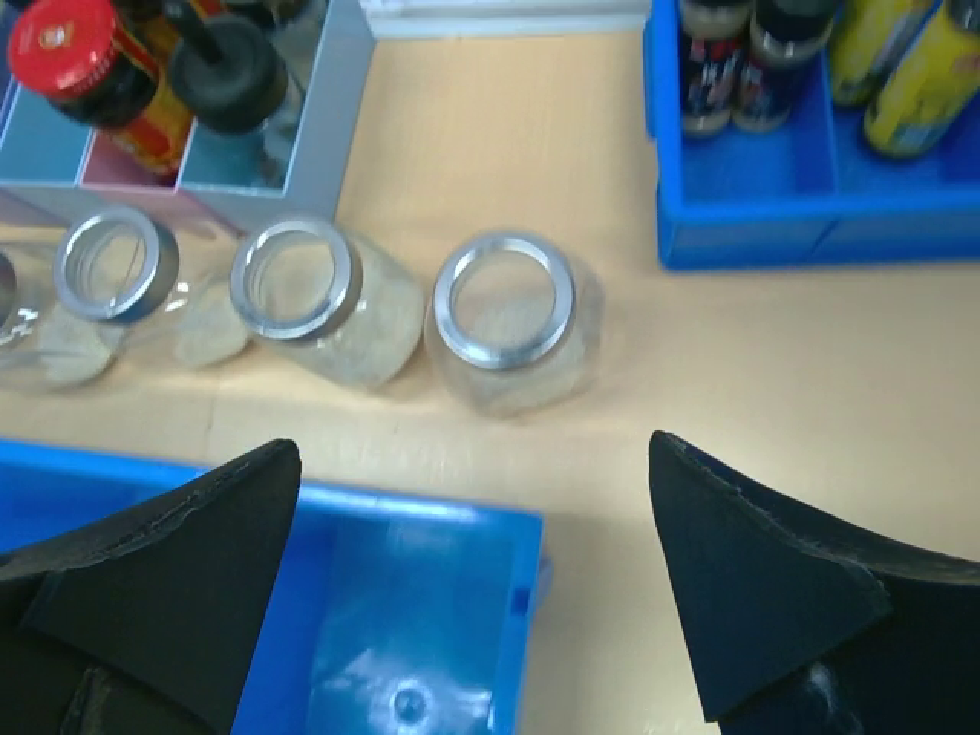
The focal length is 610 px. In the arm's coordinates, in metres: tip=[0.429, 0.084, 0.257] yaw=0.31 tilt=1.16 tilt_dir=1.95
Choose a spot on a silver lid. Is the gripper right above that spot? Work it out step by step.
Silver lid: pixel (484, 356)
Where the gripper would land: (549, 506)
Gap right in the image ≈ -0.018 m
Gap up in the image ≈ 0.061 m
Image right, in the arm's axes = (cos(yaw), sin(yaw)) = (cos(0.31), sin(0.31)) = (0.952, 0.305)
Image up, in the arm's axes = (-sin(yaw), cos(yaw)) = (-0.305, 0.952)
Move = gap right × image right + gap up × image up = -0.018 × (0.952, 0.305) + 0.061 × (-0.305, 0.952) = (-0.036, 0.053) m
Goal = tip + move = (0.429, 0.084) + (-0.036, 0.053) = (0.393, 0.137) m
Length of the move = √((-0.036)² + 0.053²) = 0.064 m
Lined up (within 0.02 m)? 0.064 ≥ 0.02, so no
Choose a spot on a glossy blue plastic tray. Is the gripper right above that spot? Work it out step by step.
Glossy blue plastic tray: pixel (395, 627)
Where the gripper would land: (549, 506)
Gap right in the image ≈ -0.094 m
Gap up in the image ≈ -0.070 m
Image right, in the arm's axes = (cos(yaw), sin(yaw)) = (cos(0.31), sin(0.31)) = (0.952, 0.305)
Image up, in the arm's axes = (-sin(yaw), cos(yaw)) = (-0.305, 0.952)
Move = gap right × image right + gap up × image up = -0.094 × (0.952, 0.305) + (-0.070) × (-0.305, 0.952) = (-0.068, -0.095) m
Goal = tip + move = (0.429, 0.084) + (-0.068, -0.095) = (0.361, -0.011) m
Length of the move = √((-0.068)² + (-0.095)²) = 0.117 m
Lined up (within 0.02 m)? 0.117 ≥ 0.02, so no
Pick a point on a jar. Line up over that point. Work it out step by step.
Jar: pixel (317, 291)
Where the gripper would land: (549, 506)
Gap right in the image ≈ -0.106 m
Gap up in the image ≈ 0.103 m
Image right, in the arm's axes = (cos(yaw), sin(yaw)) = (cos(0.31), sin(0.31)) = (0.952, 0.305)
Image up, in the arm's axes = (-sin(yaw), cos(yaw)) = (-0.305, 0.952)
Move = gap right × image right + gap up × image up = -0.106 × (0.952, 0.305) + 0.103 × (-0.305, 0.952) = (-0.132, 0.066) m
Goal = tip + move = (0.429, 0.084) + (-0.132, 0.066) = (0.297, 0.150) m
Length of the move = √((-0.132)² + 0.066²) = 0.148 m
Lined up already (within 0.02 m)? 0.148 ≥ 0.02, so no
